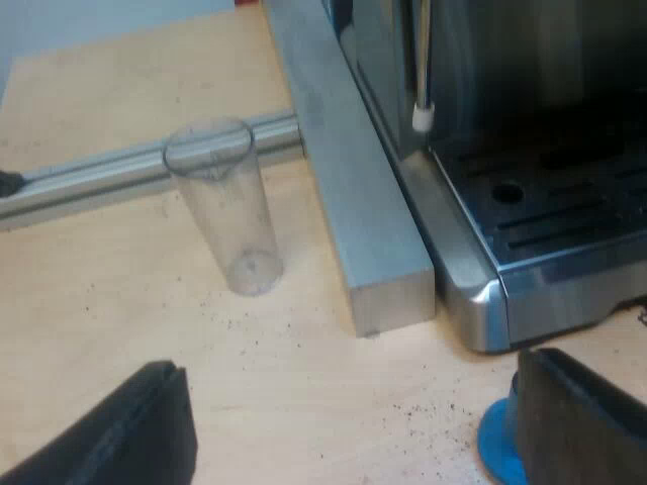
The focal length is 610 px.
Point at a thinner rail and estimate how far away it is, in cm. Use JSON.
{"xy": [121, 177], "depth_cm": 48.9}
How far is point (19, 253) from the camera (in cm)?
47.9
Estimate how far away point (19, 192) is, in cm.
48.5
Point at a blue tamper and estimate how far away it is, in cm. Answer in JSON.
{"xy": [497, 445], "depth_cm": 31.6}
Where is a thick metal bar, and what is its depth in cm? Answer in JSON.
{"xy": [354, 192], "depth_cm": 39.9}
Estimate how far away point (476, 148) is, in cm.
39.9
